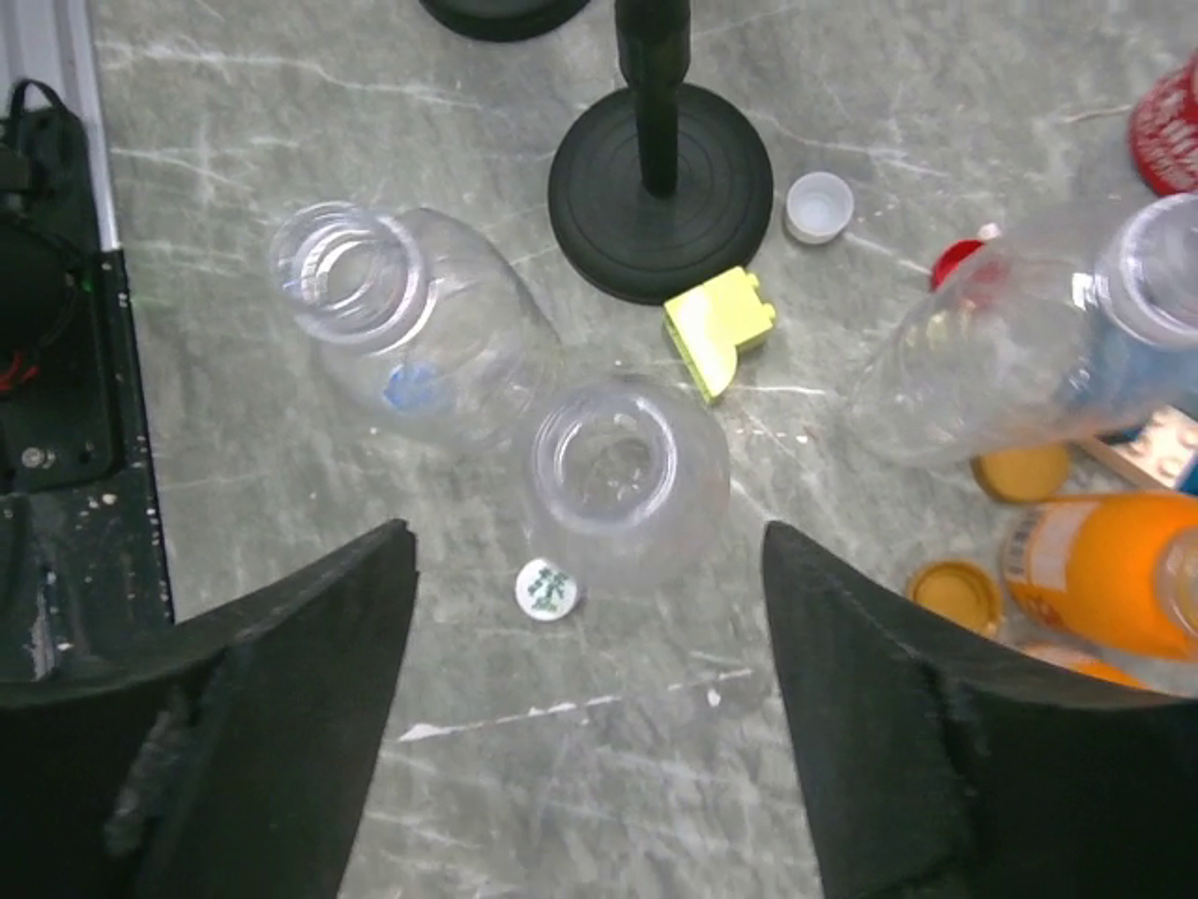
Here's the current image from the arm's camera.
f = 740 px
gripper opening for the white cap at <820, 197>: 3.0 cm.
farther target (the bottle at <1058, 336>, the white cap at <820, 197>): The white cap.
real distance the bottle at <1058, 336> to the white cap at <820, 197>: 19.1 cm.
